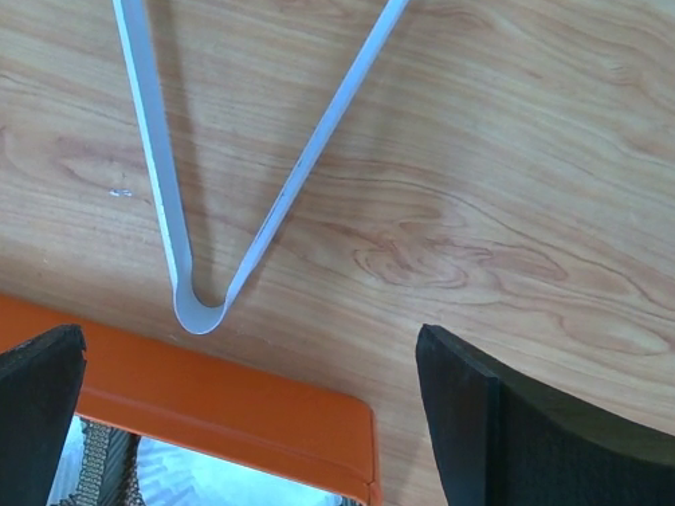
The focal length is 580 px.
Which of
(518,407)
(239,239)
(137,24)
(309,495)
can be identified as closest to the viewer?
(518,407)

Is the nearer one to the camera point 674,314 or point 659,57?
point 659,57

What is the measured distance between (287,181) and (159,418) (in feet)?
0.330

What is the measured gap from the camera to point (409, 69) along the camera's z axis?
0.215m

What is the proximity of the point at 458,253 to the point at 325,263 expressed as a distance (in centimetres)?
5.2

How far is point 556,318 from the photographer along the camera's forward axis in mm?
241

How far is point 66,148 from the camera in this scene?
22.4 centimetres

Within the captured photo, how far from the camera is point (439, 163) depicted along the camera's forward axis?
0.224 m

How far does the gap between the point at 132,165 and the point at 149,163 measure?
0.52 inches

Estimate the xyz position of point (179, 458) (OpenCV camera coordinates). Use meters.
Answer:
(-0.072, 0.093, 0.254)

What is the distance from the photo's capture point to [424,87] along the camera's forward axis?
0.217m

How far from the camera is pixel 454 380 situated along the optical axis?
0.405 feet

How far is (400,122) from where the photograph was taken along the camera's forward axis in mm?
220

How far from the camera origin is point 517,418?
0.306ft

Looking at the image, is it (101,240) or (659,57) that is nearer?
(659,57)

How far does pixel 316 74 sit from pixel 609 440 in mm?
170

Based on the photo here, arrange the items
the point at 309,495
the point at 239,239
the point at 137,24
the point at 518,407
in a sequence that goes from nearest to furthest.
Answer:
the point at 518,407, the point at 137,24, the point at 239,239, the point at 309,495

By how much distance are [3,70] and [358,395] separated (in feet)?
0.650

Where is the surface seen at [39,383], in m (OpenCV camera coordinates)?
(-0.063, 0.027, 0.114)

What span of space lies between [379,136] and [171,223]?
88mm

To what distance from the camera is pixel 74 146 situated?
224 millimetres

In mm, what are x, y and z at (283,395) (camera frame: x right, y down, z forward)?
(-23, 59, 237)

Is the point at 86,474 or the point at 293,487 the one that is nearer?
the point at 86,474
